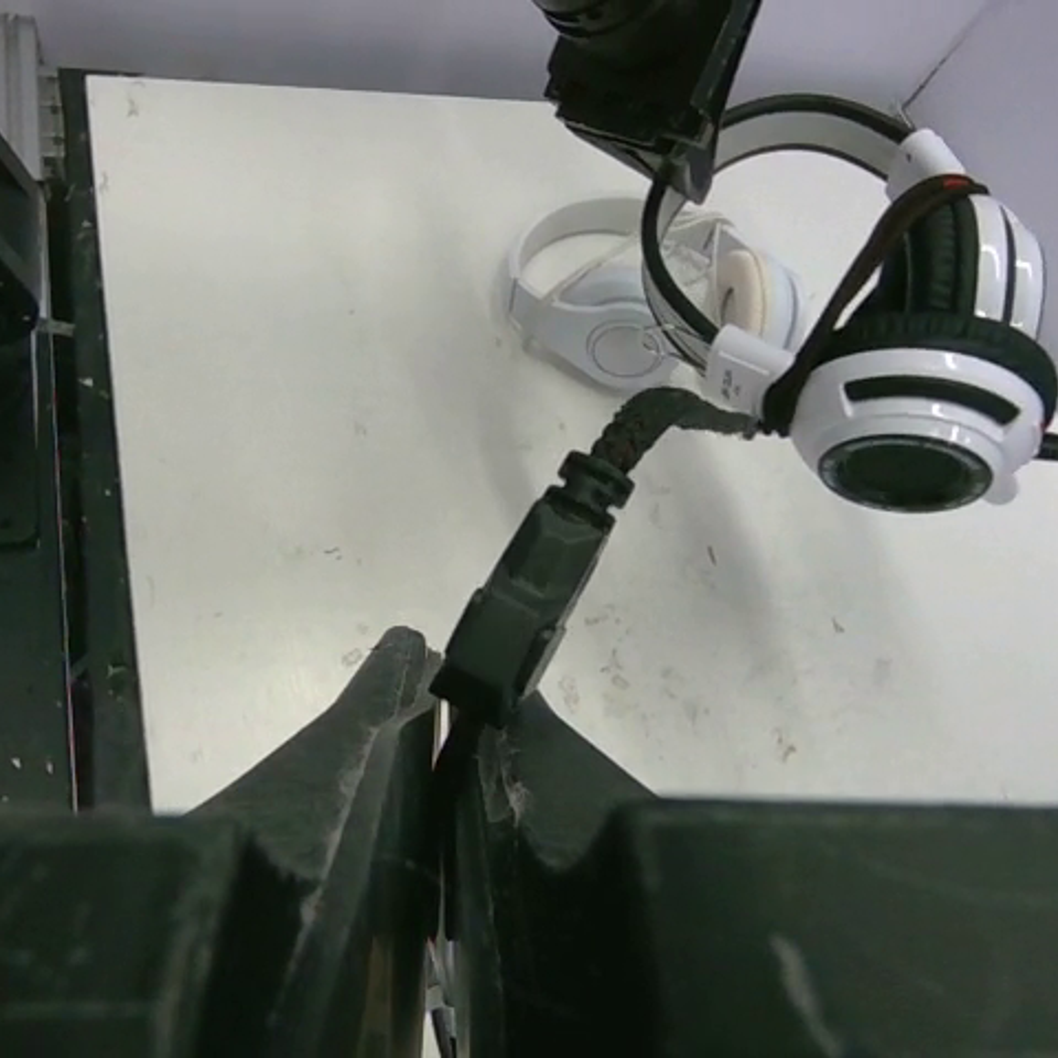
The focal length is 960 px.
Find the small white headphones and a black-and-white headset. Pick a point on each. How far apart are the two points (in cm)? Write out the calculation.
Small white headphones: at (587, 325), depth: about 59.4 cm
Black-and-white headset: at (911, 395), depth: about 36.7 cm
Offset in the image plane: about 12.1 cm
Depth offset = 59.4 - 36.7 = 22.7 cm
Total distance = sqrt(offset in the image plane^2 + depth offset^2) = sqrt(12.1^2 + 22.7^2) = 25.7 cm
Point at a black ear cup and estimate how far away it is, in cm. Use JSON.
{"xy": [970, 336], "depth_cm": 35.9}
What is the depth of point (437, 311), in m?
0.631
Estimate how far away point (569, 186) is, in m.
0.716
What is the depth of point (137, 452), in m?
0.532
